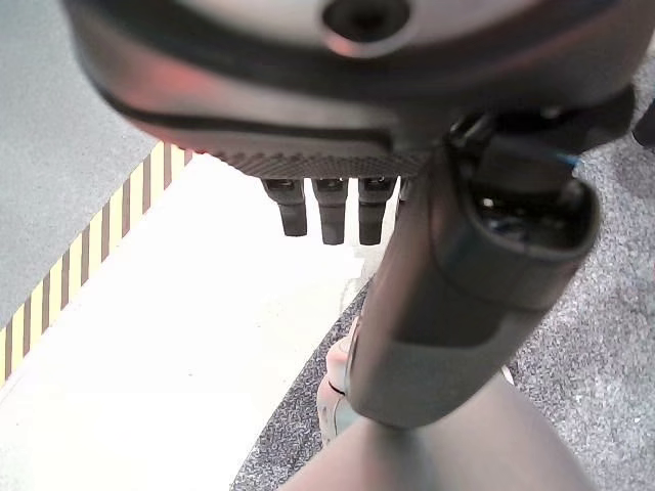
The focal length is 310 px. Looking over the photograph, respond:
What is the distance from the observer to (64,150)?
2.087 feet

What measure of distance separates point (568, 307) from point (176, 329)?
656 mm

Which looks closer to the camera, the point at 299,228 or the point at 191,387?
the point at 299,228

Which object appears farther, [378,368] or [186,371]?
[186,371]

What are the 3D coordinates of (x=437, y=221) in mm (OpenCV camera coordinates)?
(17, -7, 57)

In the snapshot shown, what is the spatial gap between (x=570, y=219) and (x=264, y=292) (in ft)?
1.740

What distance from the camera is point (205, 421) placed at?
54.0 cm

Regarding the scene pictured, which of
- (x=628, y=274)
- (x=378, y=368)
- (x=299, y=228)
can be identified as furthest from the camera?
(x=628, y=274)

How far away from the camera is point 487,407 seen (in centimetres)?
12.7

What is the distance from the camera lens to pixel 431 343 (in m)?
0.071

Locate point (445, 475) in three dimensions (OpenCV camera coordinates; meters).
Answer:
(0.034, 0.071, 0.103)

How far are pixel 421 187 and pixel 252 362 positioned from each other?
0.544 metres

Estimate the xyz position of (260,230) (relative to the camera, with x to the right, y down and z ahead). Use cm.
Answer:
(-14.9, -5.1, 56.1)

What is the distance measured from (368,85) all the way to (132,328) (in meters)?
0.675

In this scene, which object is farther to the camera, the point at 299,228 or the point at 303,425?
the point at 303,425

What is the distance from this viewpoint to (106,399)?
56.7 cm

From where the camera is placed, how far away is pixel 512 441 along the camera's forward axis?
11.9 cm

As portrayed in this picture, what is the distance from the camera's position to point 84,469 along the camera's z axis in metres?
0.559

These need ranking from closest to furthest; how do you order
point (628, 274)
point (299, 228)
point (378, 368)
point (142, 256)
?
point (378, 368) < point (299, 228) < point (628, 274) < point (142, 256)

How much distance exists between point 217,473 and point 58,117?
0.772 m

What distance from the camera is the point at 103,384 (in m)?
0.571

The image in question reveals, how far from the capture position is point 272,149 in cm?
6.5

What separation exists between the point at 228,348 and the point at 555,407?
1.743ft
